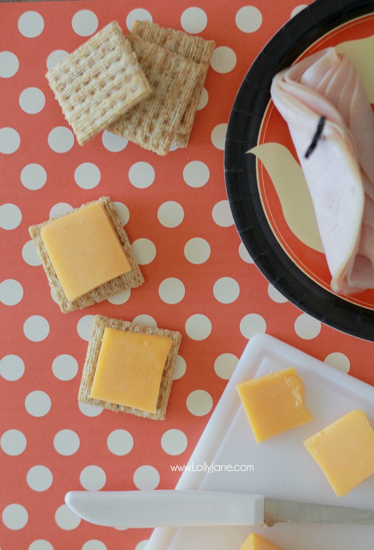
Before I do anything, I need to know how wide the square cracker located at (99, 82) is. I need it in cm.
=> 4.6cm
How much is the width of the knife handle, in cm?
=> 1.8cm
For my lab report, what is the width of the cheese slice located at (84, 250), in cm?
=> 3.8cm
